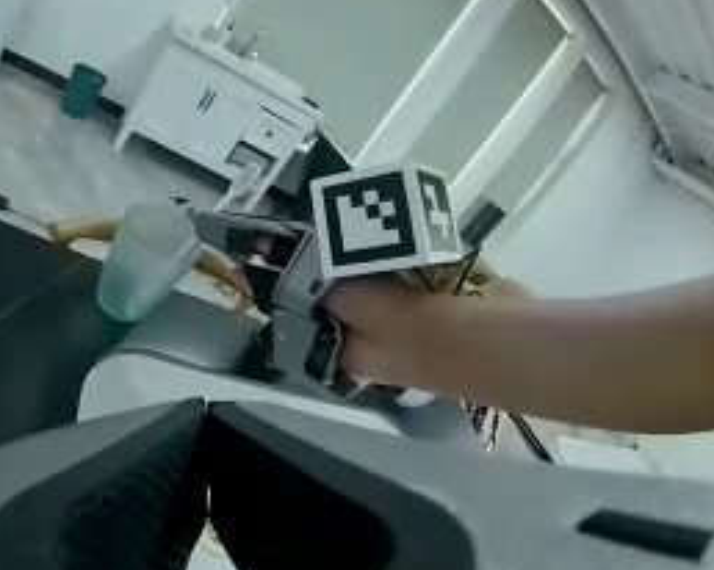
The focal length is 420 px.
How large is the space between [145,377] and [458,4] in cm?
333.3

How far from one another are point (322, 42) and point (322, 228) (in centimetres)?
277.3

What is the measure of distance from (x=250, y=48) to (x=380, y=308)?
8.204ft

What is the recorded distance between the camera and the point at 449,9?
2760mm

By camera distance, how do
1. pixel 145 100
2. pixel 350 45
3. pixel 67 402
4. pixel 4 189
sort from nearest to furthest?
1. pixel 67 402
2. pixel 4 189
3. pixel 145 100
4. pixel 350 45

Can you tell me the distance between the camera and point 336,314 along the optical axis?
29.0 cm

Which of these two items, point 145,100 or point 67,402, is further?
point 145,100

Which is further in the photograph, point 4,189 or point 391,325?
point 4,189

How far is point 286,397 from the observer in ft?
1.495

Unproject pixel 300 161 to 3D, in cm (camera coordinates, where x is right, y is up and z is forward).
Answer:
(-35.8, 83.4, 278.9)

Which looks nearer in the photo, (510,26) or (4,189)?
(4,189)

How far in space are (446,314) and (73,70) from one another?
2386 mm

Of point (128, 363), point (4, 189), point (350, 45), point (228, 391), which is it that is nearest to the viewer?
point (128, 363)

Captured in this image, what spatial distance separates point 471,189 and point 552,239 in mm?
1368

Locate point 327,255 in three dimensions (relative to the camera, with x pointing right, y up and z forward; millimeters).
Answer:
(-17, 18, 263)

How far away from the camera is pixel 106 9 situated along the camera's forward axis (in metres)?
1.781

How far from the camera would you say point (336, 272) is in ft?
0.860

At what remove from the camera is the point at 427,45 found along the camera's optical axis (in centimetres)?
288.0

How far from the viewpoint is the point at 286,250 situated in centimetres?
29.5

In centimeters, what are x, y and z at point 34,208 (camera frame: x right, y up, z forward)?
(-119.5, 25.7, 124.4)

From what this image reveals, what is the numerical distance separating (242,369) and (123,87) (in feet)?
8.150

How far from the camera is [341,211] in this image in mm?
261

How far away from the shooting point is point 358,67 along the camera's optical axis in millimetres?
2777
